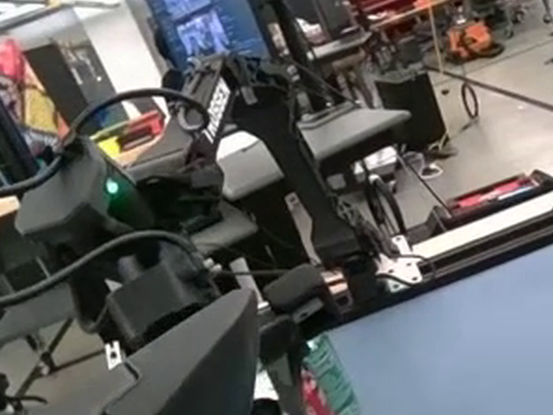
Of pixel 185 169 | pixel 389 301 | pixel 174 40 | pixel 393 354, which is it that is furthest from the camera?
pixel 174 40

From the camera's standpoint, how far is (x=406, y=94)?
4.123m

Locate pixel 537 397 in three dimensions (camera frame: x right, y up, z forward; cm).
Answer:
(27.4, -20.0, 59.7)

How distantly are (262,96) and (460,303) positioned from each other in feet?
1.292

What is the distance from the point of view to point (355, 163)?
4.609 ft

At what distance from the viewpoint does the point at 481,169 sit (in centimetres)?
362.9

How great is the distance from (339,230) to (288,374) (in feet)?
1.621

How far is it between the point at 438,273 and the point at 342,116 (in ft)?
2.678

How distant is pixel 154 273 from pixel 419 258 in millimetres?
642

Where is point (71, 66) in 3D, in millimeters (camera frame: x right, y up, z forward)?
(-1487, 1050, 4851)

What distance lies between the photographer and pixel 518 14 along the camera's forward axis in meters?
5.768

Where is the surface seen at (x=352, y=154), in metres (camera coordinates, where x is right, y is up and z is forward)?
(0.180, 0.123, 1.398)

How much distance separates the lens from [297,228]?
1.379 metres

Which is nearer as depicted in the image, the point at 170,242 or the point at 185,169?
the point at 170,242

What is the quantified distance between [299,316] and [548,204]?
2.299ft

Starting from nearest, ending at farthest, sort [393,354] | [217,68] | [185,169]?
[185,169] < [217,68] < [393,354]

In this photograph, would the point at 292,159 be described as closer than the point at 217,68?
No

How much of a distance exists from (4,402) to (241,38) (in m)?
0.782

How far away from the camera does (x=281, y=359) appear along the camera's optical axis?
1.308 ft

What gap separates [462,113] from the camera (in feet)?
15.901

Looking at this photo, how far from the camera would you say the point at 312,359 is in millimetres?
570

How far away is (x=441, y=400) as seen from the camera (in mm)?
661

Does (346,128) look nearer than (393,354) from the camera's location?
No
